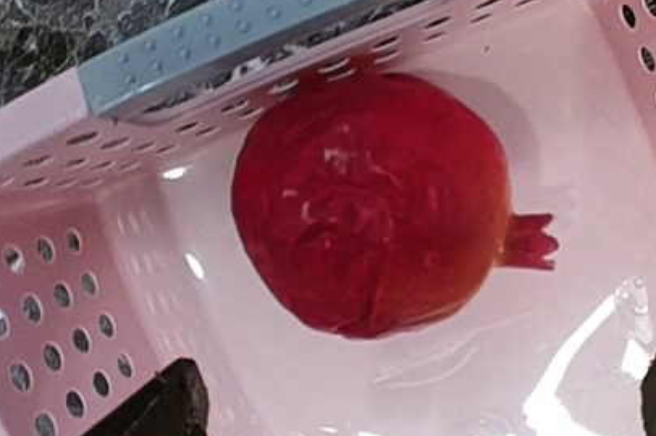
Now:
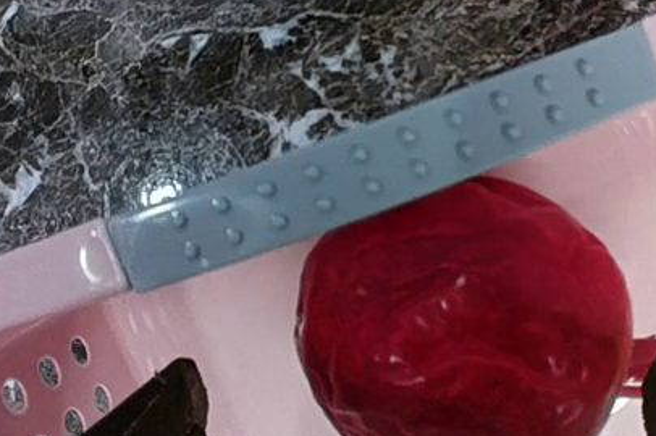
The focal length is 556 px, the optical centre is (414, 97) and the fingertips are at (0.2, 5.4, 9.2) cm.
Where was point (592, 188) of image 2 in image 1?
[506, 98]
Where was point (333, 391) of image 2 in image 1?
[249, 230]
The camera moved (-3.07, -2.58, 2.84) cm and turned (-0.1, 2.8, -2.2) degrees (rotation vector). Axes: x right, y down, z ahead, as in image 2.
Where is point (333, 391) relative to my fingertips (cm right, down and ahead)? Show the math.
Match in image 1: (249, 230)
Lens distortion: too large to triangulate
Depth by eye ~ 9.3 cm
Right of the camera ~ -1.5 cm
Down from the camera ~ 5.5 cm
Offset = (right, down, depth) - fingertips = (-1.5, 5.5, 9.3) - (0.2, 5.4, 9.2) = (-1.7, 0.1, 0.1) cm
Between the fingers? yes
